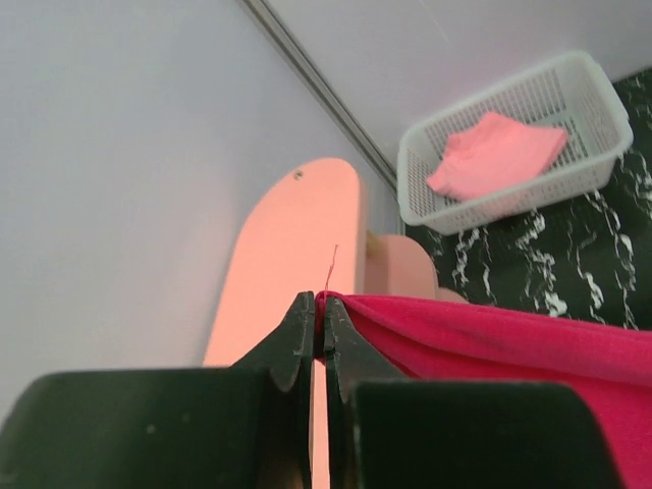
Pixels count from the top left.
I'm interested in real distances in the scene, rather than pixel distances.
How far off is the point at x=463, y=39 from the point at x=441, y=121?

Straight line: 16.0 cm.

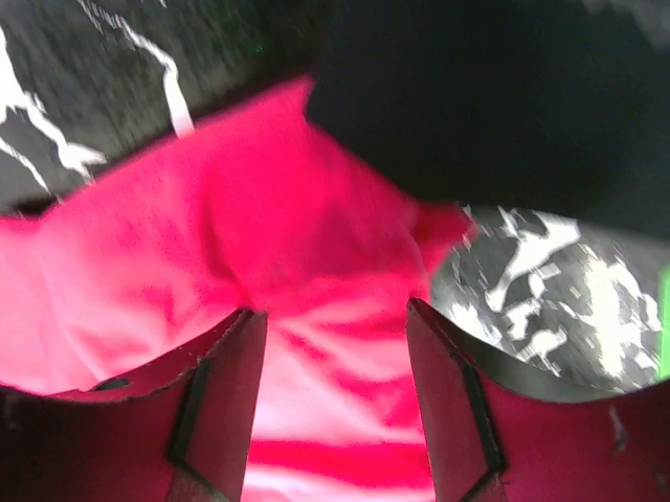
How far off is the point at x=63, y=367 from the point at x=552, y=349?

Straight line: 20.5 cm.

